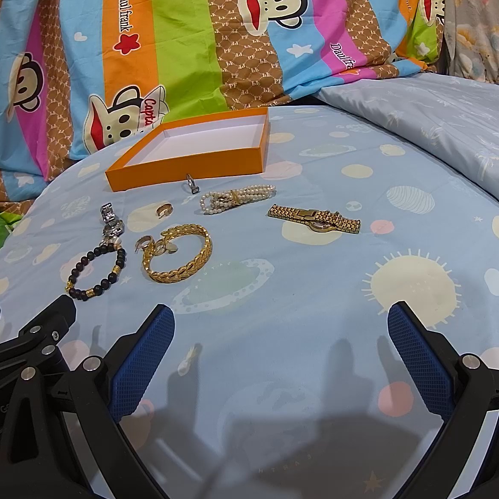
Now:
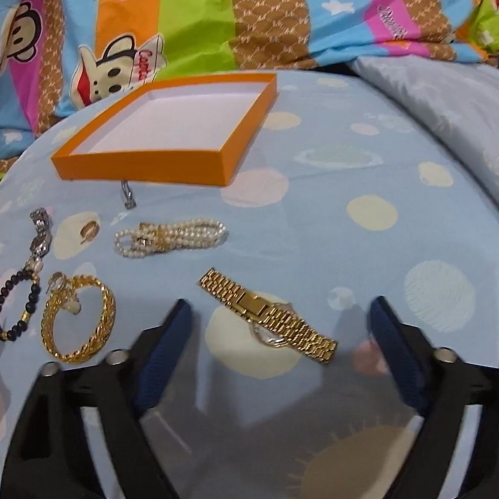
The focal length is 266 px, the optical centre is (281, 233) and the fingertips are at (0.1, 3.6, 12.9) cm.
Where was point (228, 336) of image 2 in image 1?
[295, 232]
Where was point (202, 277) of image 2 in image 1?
[270, 209]
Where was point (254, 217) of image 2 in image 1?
[288, 182]
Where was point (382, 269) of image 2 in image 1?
[372, 192]
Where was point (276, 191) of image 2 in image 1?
[296, 170]
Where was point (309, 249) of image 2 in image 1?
[327, 189]
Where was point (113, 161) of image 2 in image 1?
[168, 166]
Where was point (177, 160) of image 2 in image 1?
[228, 157]
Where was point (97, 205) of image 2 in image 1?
[163, 197]
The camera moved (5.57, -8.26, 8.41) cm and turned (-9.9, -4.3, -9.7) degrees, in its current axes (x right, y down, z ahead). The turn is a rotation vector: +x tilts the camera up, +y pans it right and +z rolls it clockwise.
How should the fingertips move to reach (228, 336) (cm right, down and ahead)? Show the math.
Match in image 1: (295, 232)
Lens distortion: small
Corrected for the turn = (295, 232) rotated by (9.9, 4.3, 9.7) degrees = (319, 190)
Disparity in y = 190 - 336 = -146 px
Pixels from centre = 190 - 233 = -43 px
Depth = (focal length * move down - pixels from centre * move ahead) / disparity = (266 * (-8.26) - (-43) * 8.41) / (-146) = (-2197.16 - (-361.63)) / (-146) = -1835.53 / (-146) = 12.6 cm
Right of the camera: about -2.7 cm
Down from the camera: about 5.2 cm
From the fingertips = (right, down, depth) - fingertips = (-2.7, 5.2, 12.6) - (0.1, 3.6, 12.9) = (-2.8, 1.6, -0.3) cm
Between the fingers? maybe
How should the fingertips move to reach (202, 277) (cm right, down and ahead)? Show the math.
Match in image 1: (270, 209)
Lens distortion: small
Corrected for the turn = (270, 209) rotated by (9.9, 4.3, 9.7) degrees = (298, 162)
Disparity in y = 162 - 277 = -115 px
Pixels from centre = 162 - 233 = -71 px
Depth = (focal length * move down - pixels from centre * move ahead) / disparity = (266 * (-8.26) - (-71) * 8.41) / (-115) = (-2197.16 - (-597.11)) / (-115) = -1600.05 / (-115) = 13.9 cm
Right of the camera: about -4.3 cm
Down from the camera: about 2.4 cm
From the fingertips = (right, down, depth) - fingertips = (-4.3, 2.4, 13.9) - (0.1, 3.6, 12.9) = (-4.4, -1.2, 1.0) cm
Between the fingers? maybe
